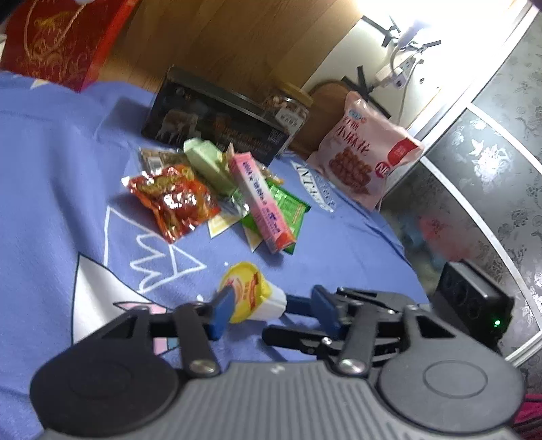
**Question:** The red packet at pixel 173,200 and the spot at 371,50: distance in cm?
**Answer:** Roughly 59.1 cm.

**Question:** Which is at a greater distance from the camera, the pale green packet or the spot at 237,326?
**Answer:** The pale green packet.

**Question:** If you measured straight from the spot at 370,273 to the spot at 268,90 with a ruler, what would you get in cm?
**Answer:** Roughly 40.9 cm.

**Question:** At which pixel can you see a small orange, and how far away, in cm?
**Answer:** Small orange not found.

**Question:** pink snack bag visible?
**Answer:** Yes.

